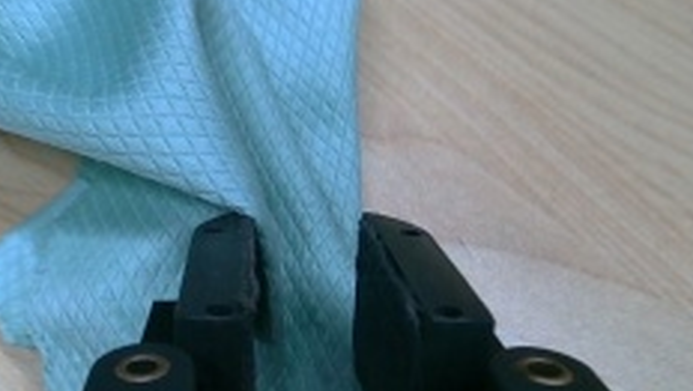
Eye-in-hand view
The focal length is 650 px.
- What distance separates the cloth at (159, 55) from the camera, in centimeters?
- Approximately 10.4 centimeters
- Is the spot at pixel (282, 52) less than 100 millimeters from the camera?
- No
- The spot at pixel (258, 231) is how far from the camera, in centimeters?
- Approximately 10.1 centimeters
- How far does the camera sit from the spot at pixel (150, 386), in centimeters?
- Approximately 6.3 centimeters
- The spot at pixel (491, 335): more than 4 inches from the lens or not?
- No
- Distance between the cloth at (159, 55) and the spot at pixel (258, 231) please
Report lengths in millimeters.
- Approximately 33 millimeters
